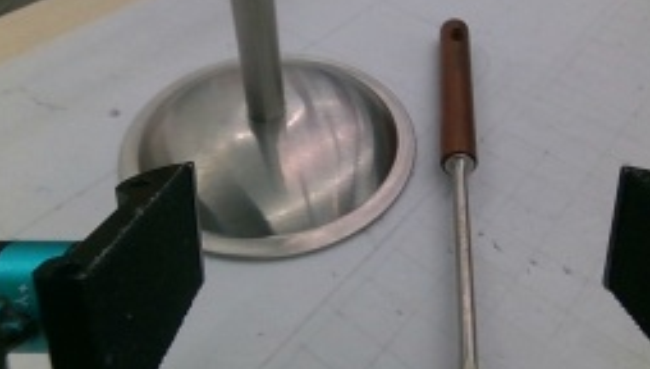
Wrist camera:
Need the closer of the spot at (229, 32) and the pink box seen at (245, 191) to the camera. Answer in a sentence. I can't answer that: there isn't a pink box in the photo.
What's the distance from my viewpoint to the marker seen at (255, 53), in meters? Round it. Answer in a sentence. I don't see any marker in this image.
